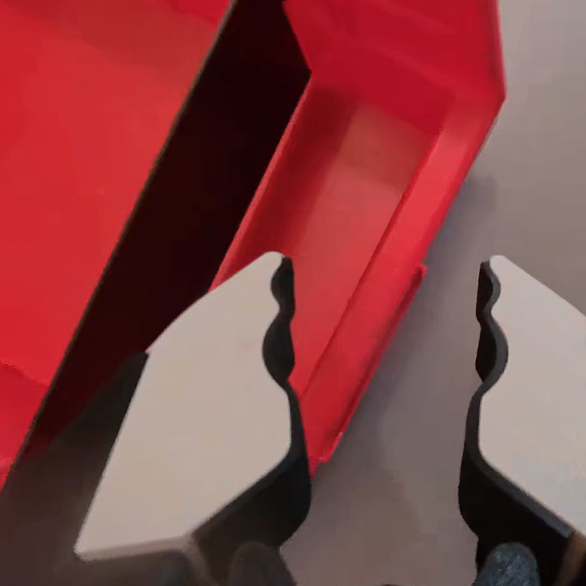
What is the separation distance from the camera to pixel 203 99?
0.510 feet

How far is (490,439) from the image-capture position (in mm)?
70

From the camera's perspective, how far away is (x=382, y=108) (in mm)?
203

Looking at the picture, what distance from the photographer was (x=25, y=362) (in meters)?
0.262

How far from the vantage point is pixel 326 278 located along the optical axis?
0.714 feet

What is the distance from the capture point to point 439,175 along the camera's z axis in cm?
15.3

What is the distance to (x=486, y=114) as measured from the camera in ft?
0.489
